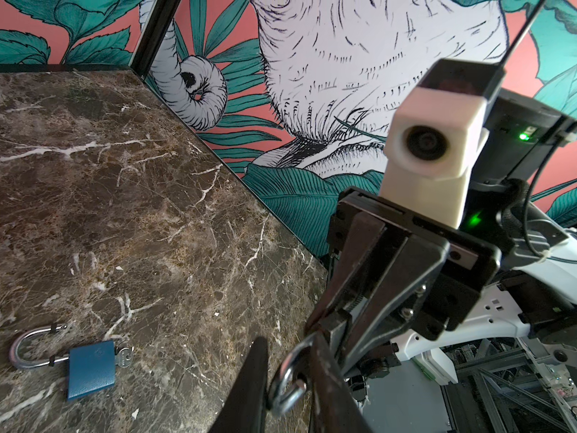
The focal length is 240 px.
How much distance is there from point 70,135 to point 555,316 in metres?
0.757

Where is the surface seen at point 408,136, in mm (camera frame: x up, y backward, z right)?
(35, -114, 56)

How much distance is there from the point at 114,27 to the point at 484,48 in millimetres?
756

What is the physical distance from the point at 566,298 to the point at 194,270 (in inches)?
20.35

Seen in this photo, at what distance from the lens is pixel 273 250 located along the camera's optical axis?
592 mm

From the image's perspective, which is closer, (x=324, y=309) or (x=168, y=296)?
(x=324, y=309)

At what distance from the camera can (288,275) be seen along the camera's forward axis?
582 millimetres

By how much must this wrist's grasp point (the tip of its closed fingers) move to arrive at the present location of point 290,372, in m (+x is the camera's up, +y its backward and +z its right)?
(-0.004, 0.008, 0.003)

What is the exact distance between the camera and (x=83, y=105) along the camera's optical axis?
428 mm

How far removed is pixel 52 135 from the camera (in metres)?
0.362

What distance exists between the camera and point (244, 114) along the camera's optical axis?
63.7 cm

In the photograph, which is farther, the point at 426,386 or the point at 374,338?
the point at 426,386

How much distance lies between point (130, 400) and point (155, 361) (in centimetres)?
4.2

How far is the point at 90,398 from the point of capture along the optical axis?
25.7 centimetres

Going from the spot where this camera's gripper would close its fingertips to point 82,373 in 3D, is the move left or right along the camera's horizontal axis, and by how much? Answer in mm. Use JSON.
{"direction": "left", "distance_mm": 208}

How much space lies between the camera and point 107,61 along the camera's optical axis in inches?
21.65

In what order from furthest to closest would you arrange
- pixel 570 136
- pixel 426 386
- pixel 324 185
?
pixel 426 386 → pixel 324 185 → pixel 570 136

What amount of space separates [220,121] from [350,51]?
36.3 centimetres

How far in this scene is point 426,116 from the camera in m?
0.103

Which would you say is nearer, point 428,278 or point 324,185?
point 428,278

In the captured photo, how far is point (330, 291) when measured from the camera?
0.436ft

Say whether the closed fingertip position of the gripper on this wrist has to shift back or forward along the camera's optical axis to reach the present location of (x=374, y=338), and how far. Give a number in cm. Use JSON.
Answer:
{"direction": "forward", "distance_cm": 4.6}

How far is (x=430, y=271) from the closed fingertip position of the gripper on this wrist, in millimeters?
89

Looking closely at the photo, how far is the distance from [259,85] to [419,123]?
571mm

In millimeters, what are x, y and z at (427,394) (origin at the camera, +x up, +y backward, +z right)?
(-486, -731, 408)

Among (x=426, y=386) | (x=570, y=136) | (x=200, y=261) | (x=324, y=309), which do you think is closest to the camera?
(x=324, y=309)

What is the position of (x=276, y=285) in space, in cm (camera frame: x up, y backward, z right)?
(-14.0, -53.6, -2.6)
